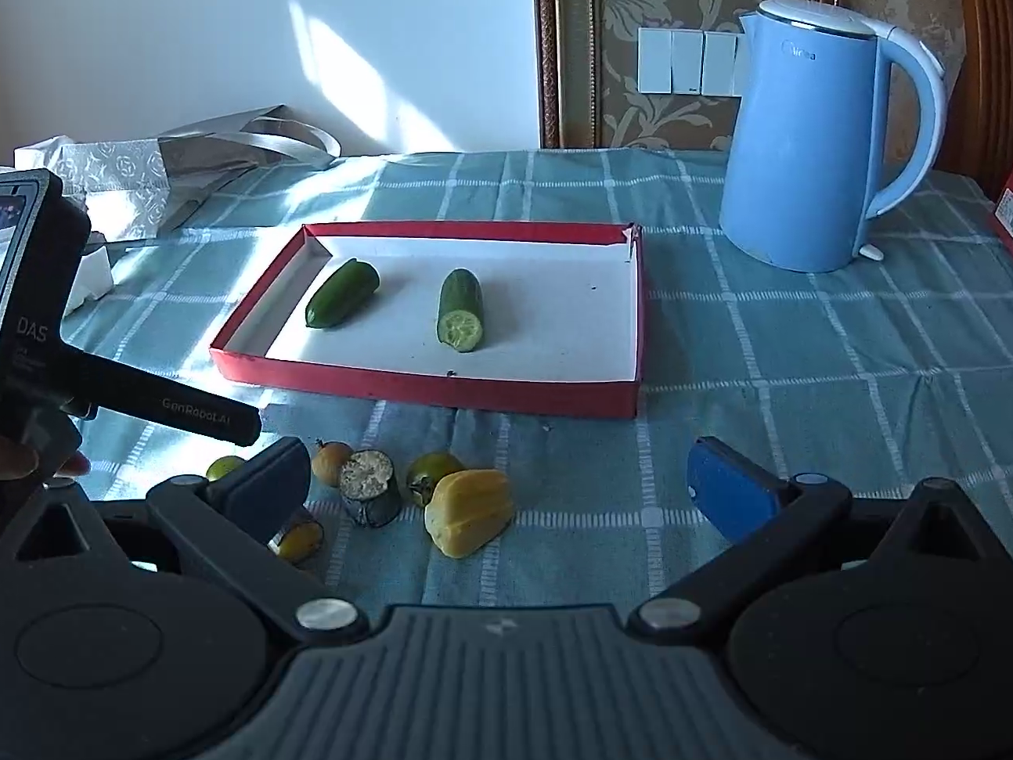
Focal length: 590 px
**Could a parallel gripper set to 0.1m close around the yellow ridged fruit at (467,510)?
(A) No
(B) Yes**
B

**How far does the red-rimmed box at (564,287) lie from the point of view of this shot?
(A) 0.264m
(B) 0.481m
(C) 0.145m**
B

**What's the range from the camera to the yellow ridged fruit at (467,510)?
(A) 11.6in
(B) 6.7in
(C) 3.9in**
A

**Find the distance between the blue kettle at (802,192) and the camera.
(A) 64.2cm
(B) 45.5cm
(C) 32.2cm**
B

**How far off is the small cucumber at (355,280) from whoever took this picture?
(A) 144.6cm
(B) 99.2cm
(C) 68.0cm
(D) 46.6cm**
D

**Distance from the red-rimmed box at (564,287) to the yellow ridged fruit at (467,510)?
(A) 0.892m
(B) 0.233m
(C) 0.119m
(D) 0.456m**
B

